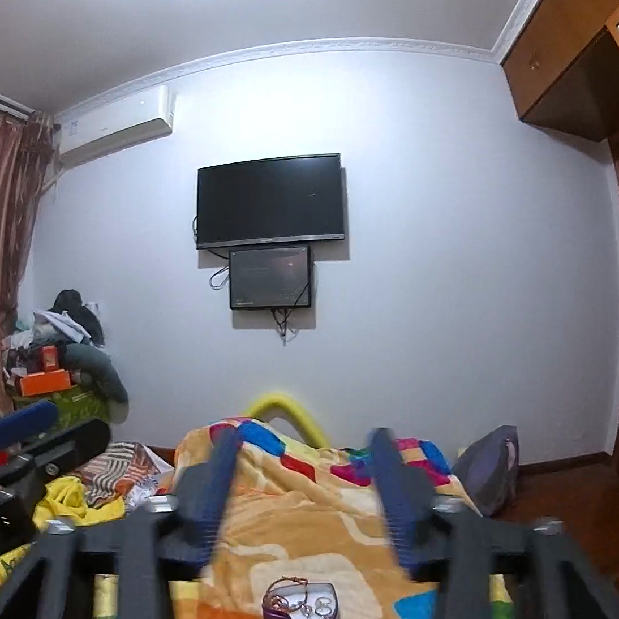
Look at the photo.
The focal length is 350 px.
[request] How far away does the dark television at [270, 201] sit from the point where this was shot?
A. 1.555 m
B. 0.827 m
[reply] A
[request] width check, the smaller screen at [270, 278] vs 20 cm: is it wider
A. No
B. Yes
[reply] B
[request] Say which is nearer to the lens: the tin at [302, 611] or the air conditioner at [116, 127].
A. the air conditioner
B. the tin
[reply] B
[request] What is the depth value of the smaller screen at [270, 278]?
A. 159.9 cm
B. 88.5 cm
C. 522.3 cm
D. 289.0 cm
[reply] A
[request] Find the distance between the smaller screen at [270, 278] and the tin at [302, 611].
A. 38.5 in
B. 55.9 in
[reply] B
